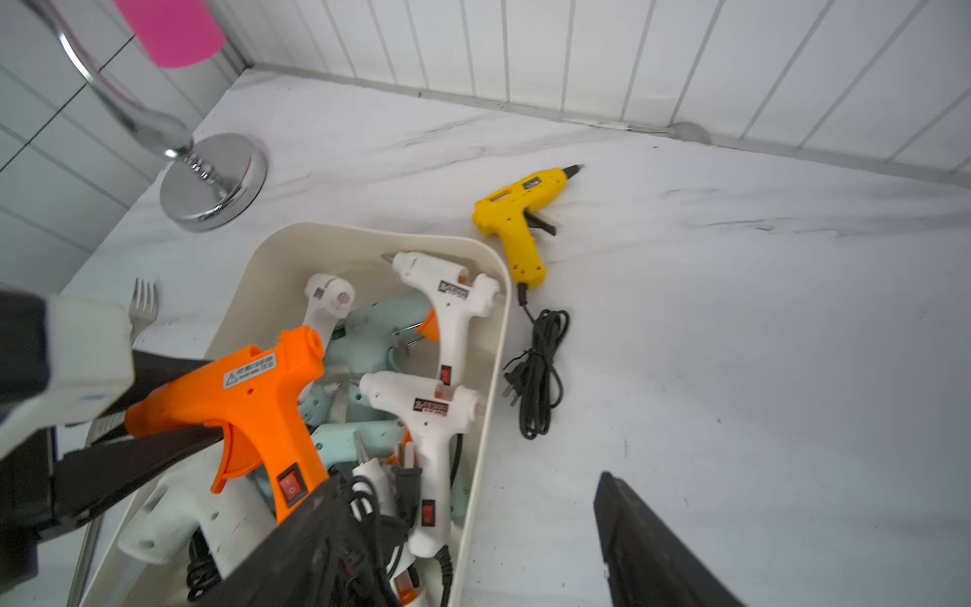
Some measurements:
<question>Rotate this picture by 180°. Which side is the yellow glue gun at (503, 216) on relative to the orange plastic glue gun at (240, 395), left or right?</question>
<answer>Left</answer>
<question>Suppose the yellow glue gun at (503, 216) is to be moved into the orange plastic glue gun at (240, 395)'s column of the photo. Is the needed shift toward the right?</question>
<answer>No</answer>
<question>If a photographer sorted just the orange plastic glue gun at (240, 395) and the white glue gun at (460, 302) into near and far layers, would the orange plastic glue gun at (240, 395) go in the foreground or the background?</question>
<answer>The foreground</answer>
